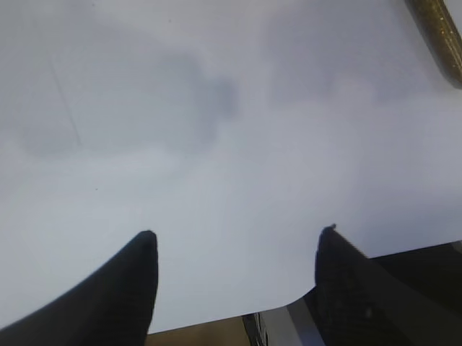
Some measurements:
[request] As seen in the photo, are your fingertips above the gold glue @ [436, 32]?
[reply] no
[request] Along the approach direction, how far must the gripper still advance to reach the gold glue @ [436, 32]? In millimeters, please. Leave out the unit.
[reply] 113
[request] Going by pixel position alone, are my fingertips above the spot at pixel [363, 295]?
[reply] yes
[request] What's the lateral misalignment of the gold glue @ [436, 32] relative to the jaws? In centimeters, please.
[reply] right: 11.2
